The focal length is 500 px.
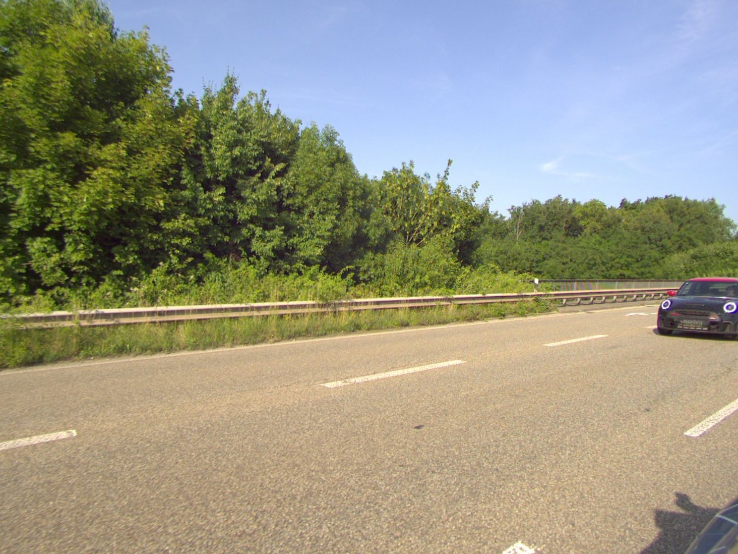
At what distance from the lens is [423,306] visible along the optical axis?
48.8 feet

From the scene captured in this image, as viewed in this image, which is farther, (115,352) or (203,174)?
(203,174)

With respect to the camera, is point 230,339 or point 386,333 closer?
point 230,339

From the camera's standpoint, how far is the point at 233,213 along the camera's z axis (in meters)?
14.7

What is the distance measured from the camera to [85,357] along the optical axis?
7.83m

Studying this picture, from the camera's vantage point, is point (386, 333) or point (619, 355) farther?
point (386, 333)

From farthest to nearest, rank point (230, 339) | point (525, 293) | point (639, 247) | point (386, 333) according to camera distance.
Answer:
point (639, 247) → point (525, 293) → point (386, 333) → point (230, 339)

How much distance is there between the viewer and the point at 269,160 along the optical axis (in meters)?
15.4

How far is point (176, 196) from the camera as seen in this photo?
1235cm

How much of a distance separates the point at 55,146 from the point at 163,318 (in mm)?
4299

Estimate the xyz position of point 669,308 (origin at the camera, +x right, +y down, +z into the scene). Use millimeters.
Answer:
(7263, 720, 12815)

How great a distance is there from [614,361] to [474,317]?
6.89 m

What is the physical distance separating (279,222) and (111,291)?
556 cm

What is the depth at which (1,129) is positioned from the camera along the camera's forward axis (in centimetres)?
931

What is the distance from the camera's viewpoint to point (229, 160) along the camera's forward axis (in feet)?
46.9

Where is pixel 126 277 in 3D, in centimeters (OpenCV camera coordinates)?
(-576, 1, 1149)

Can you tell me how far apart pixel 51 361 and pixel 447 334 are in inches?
318

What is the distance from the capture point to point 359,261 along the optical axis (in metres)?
15.9

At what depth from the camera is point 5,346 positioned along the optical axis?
7.17 meters

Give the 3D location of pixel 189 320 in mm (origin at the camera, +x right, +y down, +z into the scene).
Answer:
(-3556, 834, 9658)

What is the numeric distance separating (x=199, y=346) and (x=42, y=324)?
2606 millimetres

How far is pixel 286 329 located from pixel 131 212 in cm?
514

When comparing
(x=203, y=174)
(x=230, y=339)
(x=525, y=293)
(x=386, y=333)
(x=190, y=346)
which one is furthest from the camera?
(x=525, y=293)
